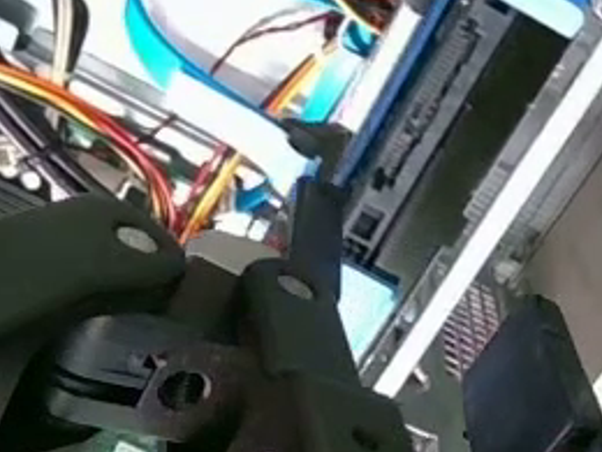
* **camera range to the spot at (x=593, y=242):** 307mm
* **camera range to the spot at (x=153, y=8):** 348mm
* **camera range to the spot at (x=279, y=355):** 104mm
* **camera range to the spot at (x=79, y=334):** 107mm
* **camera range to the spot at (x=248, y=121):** 163mm
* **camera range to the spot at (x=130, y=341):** 112mm
